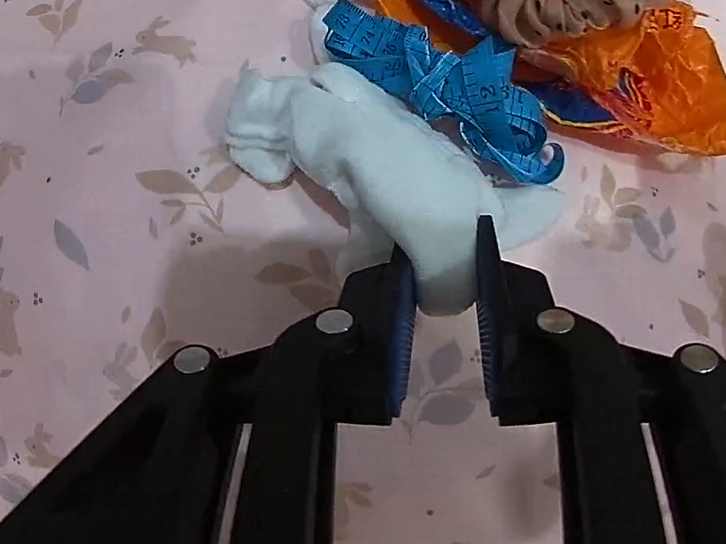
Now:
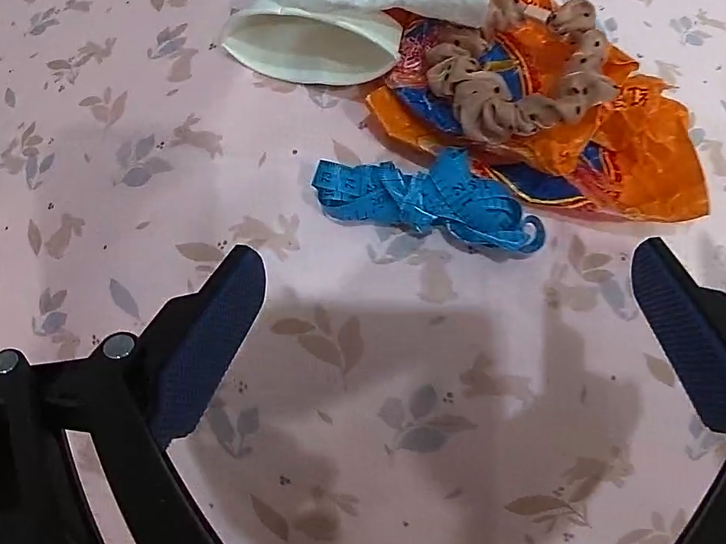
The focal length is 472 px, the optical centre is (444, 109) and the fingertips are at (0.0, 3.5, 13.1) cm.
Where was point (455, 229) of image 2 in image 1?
[468, 134]
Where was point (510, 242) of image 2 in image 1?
[521, 169]
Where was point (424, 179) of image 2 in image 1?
[454, 65]
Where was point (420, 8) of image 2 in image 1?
out of view
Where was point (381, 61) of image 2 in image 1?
out of view
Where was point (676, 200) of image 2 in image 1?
[714, 132]
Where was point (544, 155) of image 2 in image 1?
[590, 63]
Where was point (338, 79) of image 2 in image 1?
out of view
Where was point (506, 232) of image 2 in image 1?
[520, 157]
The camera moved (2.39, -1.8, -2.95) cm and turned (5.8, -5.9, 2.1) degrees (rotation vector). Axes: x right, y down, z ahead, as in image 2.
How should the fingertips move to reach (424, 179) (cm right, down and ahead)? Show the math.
Match in image 1: (454, 65)
Lens distortion: small
With the camera's turn undone = (454, 65) rotated by (-5.8, 5.9, -2.1) degrees = (502, 112)
Parallax in x = 502 − 424 = 78 px
Pixels from centre = 502 − 444 = 58 px
Depth = (focal length × move right − pixels from centre × move ahead) / parallax = (472 × 2.39 − 58 × (-2.95)) / 78 = (1128.08 − (-171.1)) / 78 = 1299.18 / 78 = 16.7 cm
Right of the camera = (x − centre x) × depth / focal length = (424 − 444) × 16.7 / 472 = -0.7 cm
Down from the camera = (y − centre y) × depth / focal length = (179 − 109) × 16.7 / 472 = 2.5 cm
From the fingertips = (right, down, depth) − fingertips = (-0.7, 2.5, 16.7) − (0.0, 3.5, 13.1) = (-0.7, -1.0, 3.6) cm
Would closing now pinch that exact spot? no
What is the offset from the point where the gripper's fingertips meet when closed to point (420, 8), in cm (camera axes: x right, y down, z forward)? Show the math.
Match in image 1: out of view, so can't triangulate
Depth by eye ≈ 17.0 cm
Right of the camera = (x − centre x) × depth / focal length = (420 − 444) × 17.0 / 472 = -0.9 cm
Down from the camera = (y − centre y) × depth / focal length = (8 − 109) × 17.0 / 472 = -3.6 cm
From the fingertips = (right, down, depth) − fingertips = (-0.9, -3.6, 17.0) − (0.0, 3.5, 13.1) = (-0.9, -7.1, 3.9) cm
Would closing now pinch that exact spot? no
